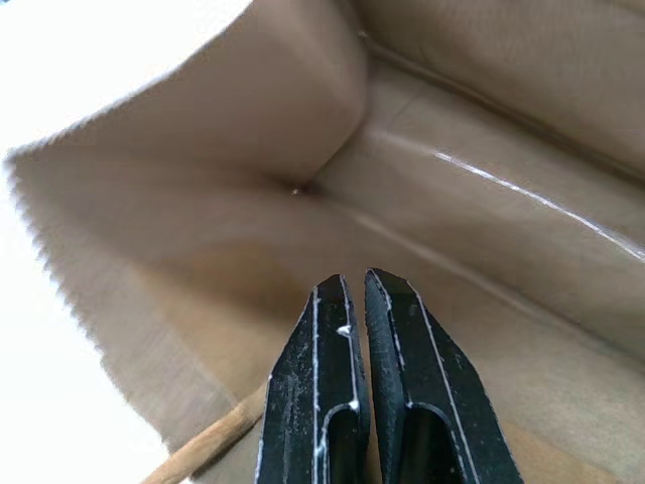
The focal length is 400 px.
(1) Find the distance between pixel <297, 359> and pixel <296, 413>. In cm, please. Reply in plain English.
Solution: It's about 0.9 cm.
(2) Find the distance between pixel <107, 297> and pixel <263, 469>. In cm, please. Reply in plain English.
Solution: It's about 4.6 cm.
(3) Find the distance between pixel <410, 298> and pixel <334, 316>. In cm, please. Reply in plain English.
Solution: It's about 1.7 cm.
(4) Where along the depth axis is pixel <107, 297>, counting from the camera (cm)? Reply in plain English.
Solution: 7.7 cm.
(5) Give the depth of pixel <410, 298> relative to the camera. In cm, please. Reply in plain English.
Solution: The depth is 7.7 cm.
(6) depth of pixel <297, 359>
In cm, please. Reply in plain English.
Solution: 6.5 cm from the camera.
